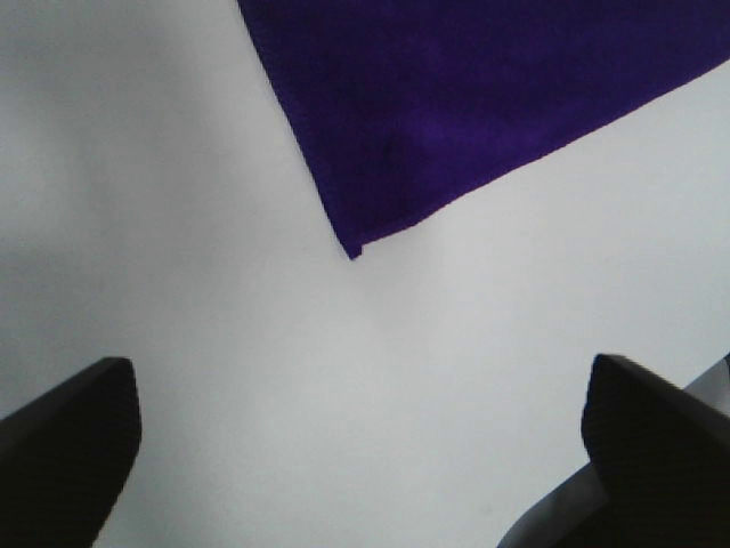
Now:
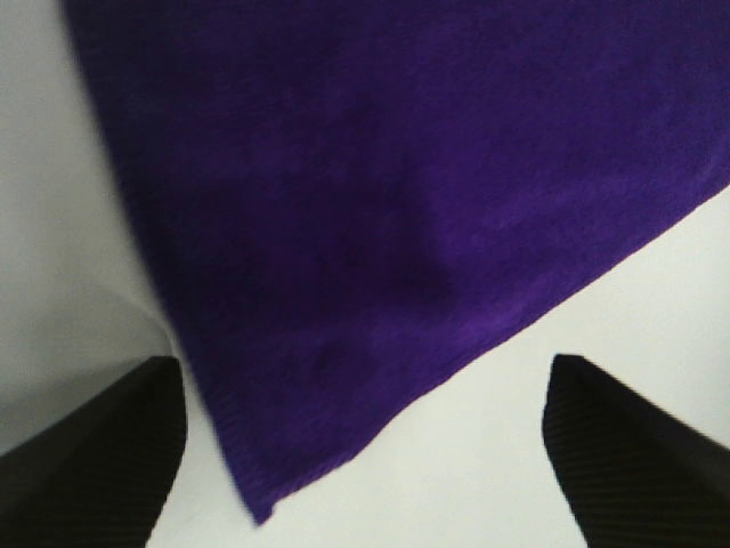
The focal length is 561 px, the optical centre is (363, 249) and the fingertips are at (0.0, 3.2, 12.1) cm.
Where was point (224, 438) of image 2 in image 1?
[323, 195]
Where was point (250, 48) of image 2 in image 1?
out of view
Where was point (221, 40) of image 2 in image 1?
out of view
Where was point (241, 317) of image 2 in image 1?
[329, 110]
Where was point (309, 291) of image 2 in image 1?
[375, 94]
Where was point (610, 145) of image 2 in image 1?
out of view
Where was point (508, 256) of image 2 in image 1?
[535, 86]
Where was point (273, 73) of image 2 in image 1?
out of view
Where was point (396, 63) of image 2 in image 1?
out of view
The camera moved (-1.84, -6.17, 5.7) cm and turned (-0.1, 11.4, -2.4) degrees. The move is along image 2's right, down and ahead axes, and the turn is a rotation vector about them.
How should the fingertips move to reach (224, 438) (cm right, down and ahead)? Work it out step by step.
In image 1: (323, 195)
Lens distortion: small
With the camera's turn undone = (323, 195) rotated by (0.1, -11.4, 2.4) degrees = (210, 188)
Shift in y = 188 - 438 = -250 px
Pixels from centre = 188 - 249 = -61 px
Depth = (focal length * move down - pixels from centre * move ahead) / shift = (561 * (-6.17) - (-61) * 5.7) / (-250) = (-3461.37 - (-347.7)) / (-250) = -3113.67 / (-250) = 12.5 cm
Right of the camera = (x - centre x) * depth / focal length = (224 - 363) * 12.5 / 561 = -3.1 cm
Down from the camera = (y - centre y) * depth / focal length = (438 - 249) * 12.5 / 561 = 4.2 cm
From the fingertips = (right, down, depth) - fingertips = (-3.1, 4.2, 12.5) - (0.0, 3.2, 12.1) = (-3.1, 1.0, 0.4) cm
If I closed now, would that point be between the fingertips? maybe
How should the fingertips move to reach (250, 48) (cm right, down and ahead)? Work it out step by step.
In image 1: out of view, so can't triangulate
Estimated depth: about 11.3 cm
Right of the camera = (x - centre x) * depth / focal length = (250 - 363) * 11.3 / 561 = -2.3 cm
Down from the camera = (y - centre y) * depth / focal length = (48 - 249) * 11.3 / 561 = -4.0 cm
From the fingertips = (right, down, depth) - fingertips = (-2.3, -4.0, 11.3) - (0.0, 3.2, 12.1) = (-2.3, -7.2, -0.8) cm
If I closed now, would that point be between the fingertips? no
